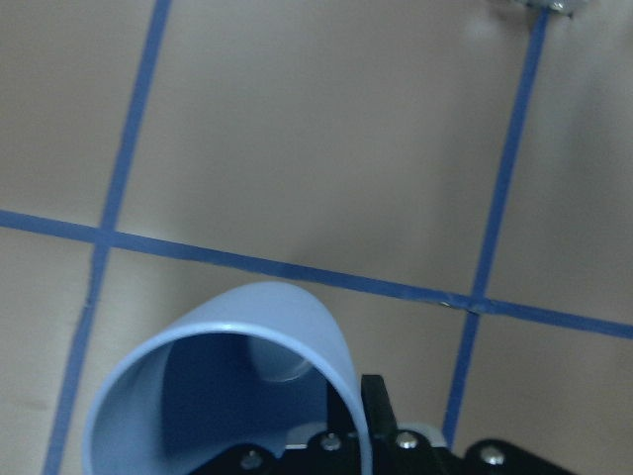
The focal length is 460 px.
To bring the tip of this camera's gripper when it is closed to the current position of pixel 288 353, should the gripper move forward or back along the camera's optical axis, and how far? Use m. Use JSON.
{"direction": "forward", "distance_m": 0.077}

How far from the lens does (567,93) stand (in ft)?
0.985

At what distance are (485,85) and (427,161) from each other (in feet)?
0.206

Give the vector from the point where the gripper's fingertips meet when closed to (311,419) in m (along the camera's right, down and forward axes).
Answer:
(-0.016, 0.017, 0.030)

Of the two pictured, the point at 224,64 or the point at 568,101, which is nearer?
the point at 224,64

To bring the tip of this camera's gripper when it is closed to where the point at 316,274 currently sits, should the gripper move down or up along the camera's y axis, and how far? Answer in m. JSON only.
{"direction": "up", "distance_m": 0.035}

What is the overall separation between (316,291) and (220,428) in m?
0.116

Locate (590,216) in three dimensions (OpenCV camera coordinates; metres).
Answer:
(0.178, -0.014, 0.301)

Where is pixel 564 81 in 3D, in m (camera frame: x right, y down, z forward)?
(0.160, -0.102, 0.300)

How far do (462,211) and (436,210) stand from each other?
0.056ft

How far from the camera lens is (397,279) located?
28.7 centimetres

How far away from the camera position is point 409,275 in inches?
11.32

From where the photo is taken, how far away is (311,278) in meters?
0.280

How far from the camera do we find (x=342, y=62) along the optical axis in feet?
0.932

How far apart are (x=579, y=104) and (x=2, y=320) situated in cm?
38.0

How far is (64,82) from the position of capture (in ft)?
0.874

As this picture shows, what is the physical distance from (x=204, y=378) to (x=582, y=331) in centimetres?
24.5

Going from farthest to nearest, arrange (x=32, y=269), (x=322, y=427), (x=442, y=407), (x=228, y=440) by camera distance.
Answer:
(x=442, y=407) → (x=32, y=269) → (x=228, y=440) → (x=322, y=427)

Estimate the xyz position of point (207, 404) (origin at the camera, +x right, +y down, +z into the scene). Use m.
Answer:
(-0.046, 0.068, 0.185)

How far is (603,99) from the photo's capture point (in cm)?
30.3

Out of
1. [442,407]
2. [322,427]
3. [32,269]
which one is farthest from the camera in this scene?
[442,407]

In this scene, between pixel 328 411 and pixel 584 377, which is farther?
pixel 584 377

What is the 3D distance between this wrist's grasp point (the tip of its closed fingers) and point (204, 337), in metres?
0.078

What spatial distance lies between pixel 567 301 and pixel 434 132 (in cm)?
14.1

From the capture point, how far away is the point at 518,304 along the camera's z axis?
29.5cm

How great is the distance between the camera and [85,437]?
0.123 metres

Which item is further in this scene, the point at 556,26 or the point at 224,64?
the point at 556,26
